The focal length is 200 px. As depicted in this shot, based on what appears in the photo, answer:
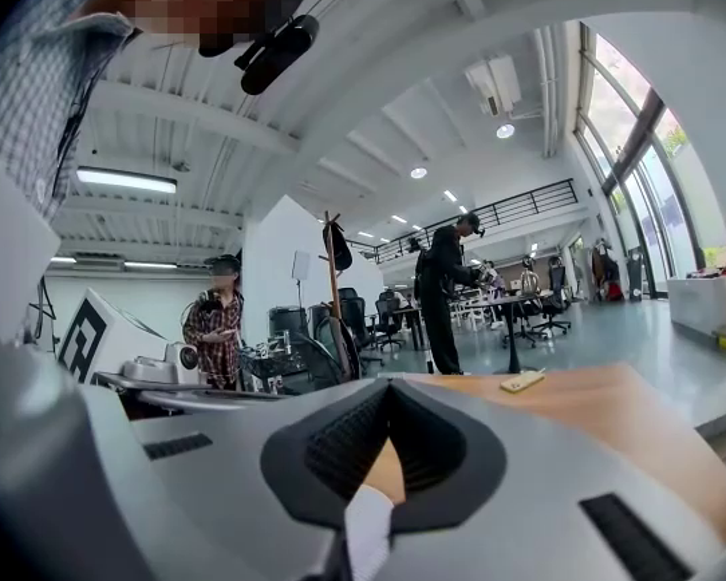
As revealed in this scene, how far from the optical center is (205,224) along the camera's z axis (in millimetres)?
2749

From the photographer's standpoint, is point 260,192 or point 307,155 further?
point 260,192

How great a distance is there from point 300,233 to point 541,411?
425.7 cm

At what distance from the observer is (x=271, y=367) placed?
1.446 metres

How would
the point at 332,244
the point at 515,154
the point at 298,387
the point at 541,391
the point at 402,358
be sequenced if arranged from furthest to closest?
the point at 515,154 > the point at 402,358 > the point at 298,387 > the point at 332,244 > the point at 541,391

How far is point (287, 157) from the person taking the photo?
1.918m

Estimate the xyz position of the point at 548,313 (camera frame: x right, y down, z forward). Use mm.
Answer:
(2603, 367, 2158)

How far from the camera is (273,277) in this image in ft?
10.996

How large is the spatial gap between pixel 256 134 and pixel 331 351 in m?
1.983

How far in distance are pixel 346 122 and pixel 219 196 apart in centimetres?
222.3

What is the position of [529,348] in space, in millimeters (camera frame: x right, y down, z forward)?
(1983, 736, 1910)

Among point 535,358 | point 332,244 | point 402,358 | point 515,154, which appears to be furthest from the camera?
point 515,154

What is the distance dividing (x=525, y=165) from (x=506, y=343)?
494.8 centimetres

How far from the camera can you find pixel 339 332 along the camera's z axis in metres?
0.967

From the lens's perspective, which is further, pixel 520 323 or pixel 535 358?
pixel 520 323

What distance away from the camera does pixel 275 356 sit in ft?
4.881

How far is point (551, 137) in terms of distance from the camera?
2.907 metres

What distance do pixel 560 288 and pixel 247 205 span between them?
480.2 cm

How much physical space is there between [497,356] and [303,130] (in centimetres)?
330.7

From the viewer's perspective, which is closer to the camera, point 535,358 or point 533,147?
point 535,358

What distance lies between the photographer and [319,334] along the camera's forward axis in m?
1.115

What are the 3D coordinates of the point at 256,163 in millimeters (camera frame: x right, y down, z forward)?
(-1305, -1476, 2050)

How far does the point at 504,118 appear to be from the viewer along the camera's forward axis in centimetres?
318.7
